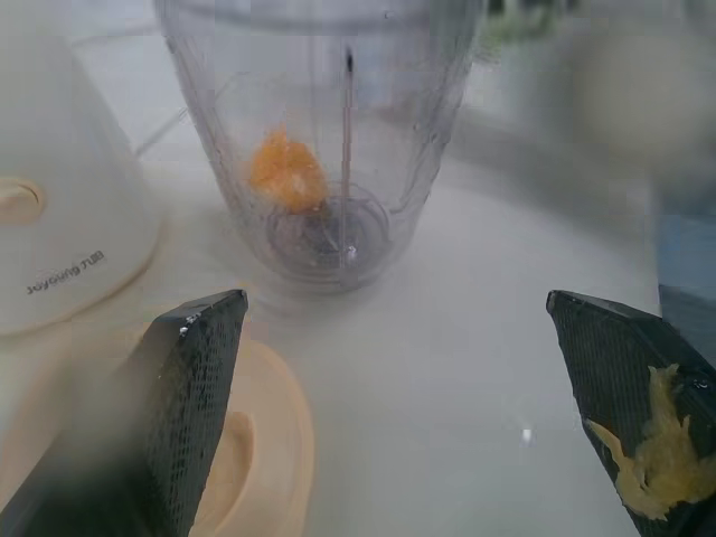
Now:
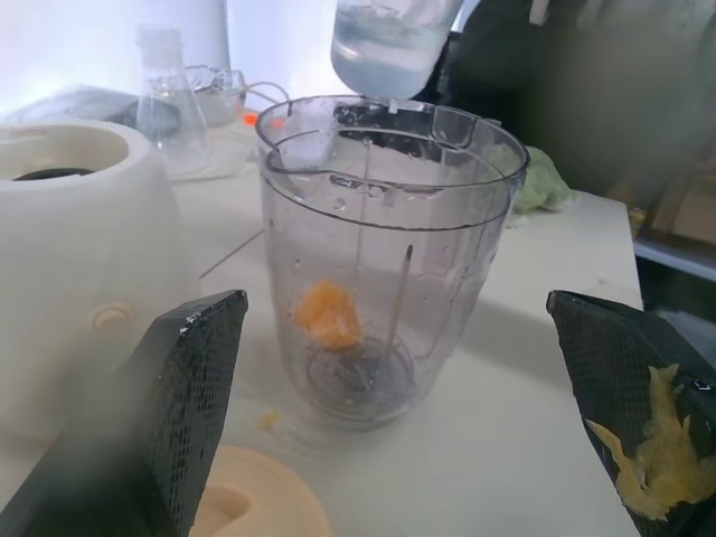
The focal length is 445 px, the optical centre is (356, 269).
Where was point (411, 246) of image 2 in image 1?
[366, 67]
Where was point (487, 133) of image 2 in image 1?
out of view
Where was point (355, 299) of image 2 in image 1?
[308, 147]
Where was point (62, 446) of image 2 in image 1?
on the gripper
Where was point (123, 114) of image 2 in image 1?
out of view
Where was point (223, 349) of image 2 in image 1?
on the gripper
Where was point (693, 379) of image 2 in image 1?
on the gripper
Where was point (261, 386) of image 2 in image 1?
[225, 257]
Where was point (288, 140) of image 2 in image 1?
out of view
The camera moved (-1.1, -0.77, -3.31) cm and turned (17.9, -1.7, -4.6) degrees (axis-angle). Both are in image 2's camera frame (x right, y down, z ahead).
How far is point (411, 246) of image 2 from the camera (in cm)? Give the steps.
Match in image 1: (366, 67)
Lens distortion: small
Corrected for the turn = (366, 67) rotated by (-17.9, 1.7, 4.6) degrees = (387, 220)
Disparity in y = 220 - 246 = -26 px
Pixels from centre = 220 - 269 = -49 px
Depth = (focal length * move down - pixels from centre * move ahead) / disparity = (445 * (-0.77) - (-49) * (-3.31)) / (-26) = (-342.65 - 162.19) / (-26) = -504.84 / (-26) = 19.4 cm
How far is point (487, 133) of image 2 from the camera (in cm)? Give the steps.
Match in image 1: out of view, so can't triangulate
Depth ~ 23.7 cm
